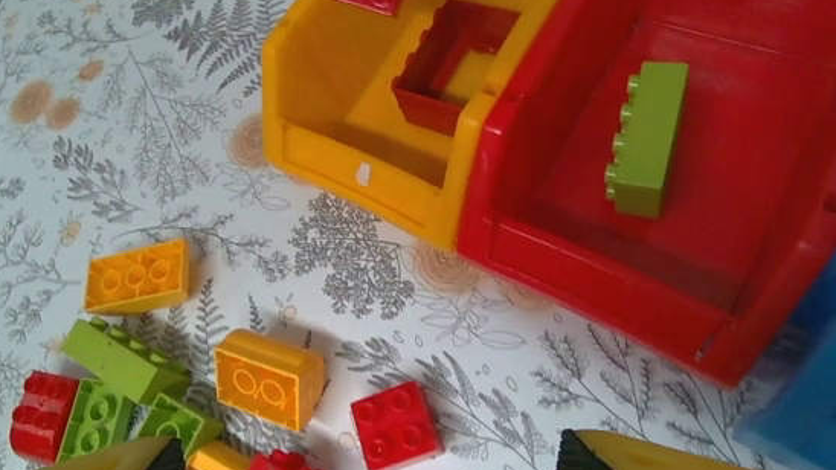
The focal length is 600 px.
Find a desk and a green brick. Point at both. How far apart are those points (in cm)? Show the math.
Desk: at (25, 99), depth ≈ 46.1 cm
Green brick: at (647, 135), depth ≈ 25.8 cm
Difference in the image plane ≈ 39.3 cm
Depth difference = 46.1 − 25.8 = 20.3 cm
Distance = √(difference in the image plane² + depth difference²) = √(39.3² + 20.3²) = 44.2 cm
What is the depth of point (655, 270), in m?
0.27
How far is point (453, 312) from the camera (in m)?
0.29
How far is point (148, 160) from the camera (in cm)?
39.3
